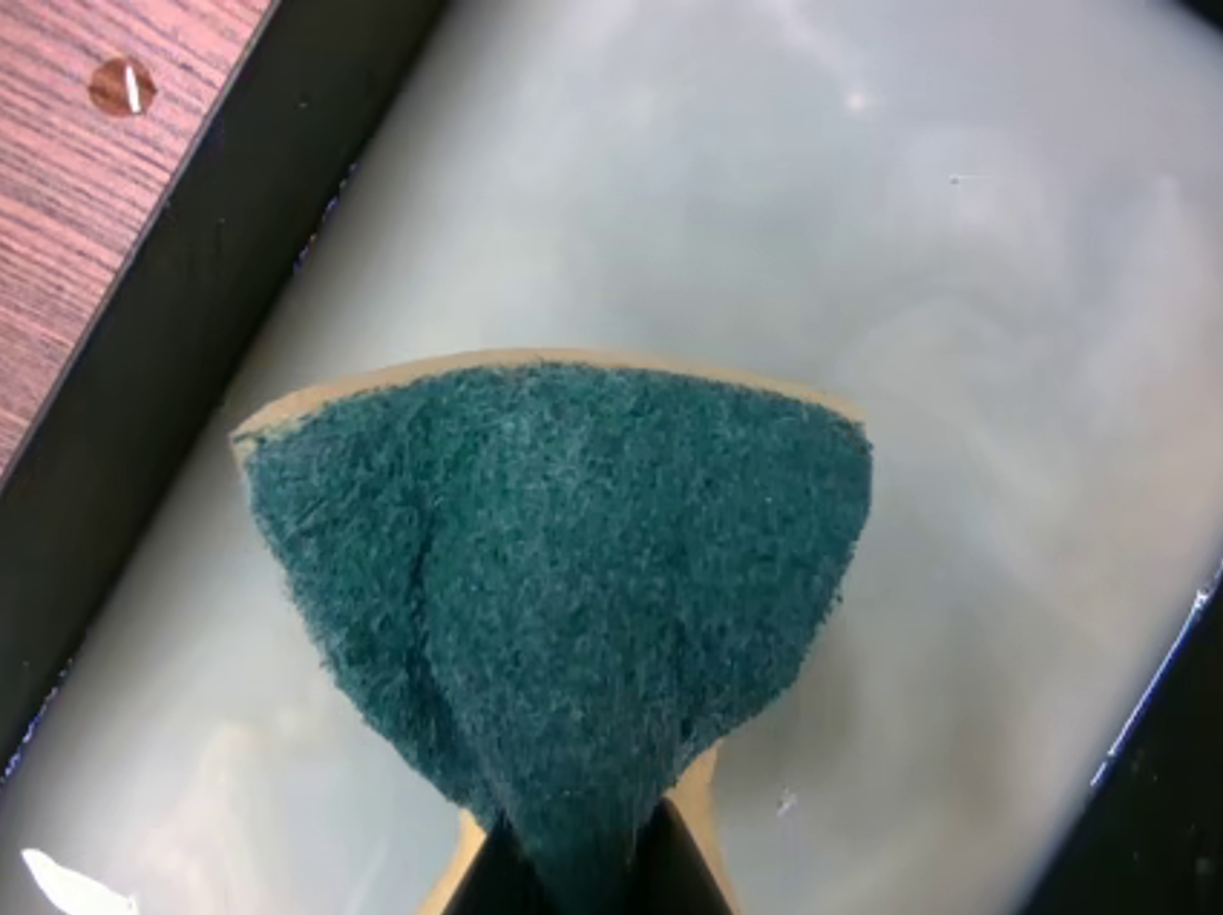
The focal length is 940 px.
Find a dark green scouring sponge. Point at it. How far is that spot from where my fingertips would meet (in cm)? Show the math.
Where the fingertips would meet: at (584, 851), depth ≈ 9.5 cm
Dark green scouring sponge: at (565, 519), depth ≈ 8.1 cm
Forward = object depth - fingertip depth = 8.1 - 9.5 = -1.4 cm
Right of the fingertips ≈ -0.2 cm
Down from the fingertips ≈ -3.4 cm
Distance = √(forward² + right² + down²) = √((-1.4)² + (-0.2)² + (-3.4)²) = 3.7 cm
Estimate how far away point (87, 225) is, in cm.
15.6
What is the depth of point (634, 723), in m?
0.083
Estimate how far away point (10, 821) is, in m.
0.158
